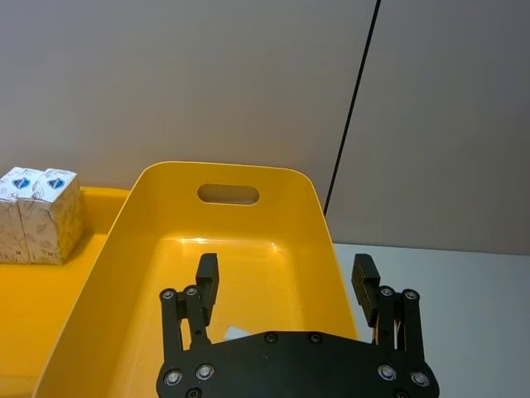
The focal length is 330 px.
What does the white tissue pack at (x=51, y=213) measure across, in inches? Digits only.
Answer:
2.6
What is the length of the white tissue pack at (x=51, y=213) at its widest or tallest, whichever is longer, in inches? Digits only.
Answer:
4.4
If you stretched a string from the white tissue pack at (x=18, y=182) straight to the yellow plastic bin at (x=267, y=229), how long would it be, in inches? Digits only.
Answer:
11.8
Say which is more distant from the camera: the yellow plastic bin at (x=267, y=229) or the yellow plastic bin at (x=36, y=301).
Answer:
yellow plastic bin at (x=267, y=229)
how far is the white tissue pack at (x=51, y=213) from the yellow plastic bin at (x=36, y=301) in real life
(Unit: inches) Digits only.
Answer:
3.9
